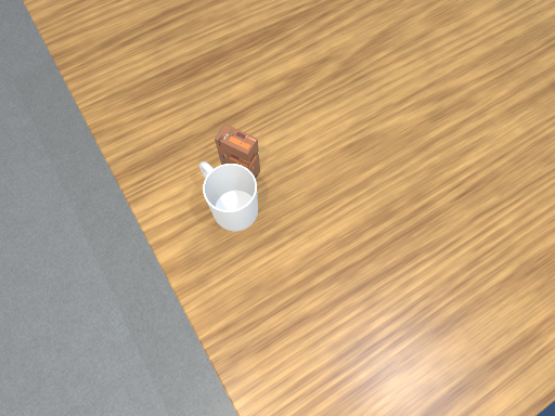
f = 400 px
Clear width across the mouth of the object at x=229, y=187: 6.6cm
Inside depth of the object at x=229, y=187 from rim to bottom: 7.7cm
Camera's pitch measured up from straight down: 22°
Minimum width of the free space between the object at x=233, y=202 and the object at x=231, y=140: 1.1cm
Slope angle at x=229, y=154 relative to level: 90°
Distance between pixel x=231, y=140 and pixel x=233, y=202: 10.6cm
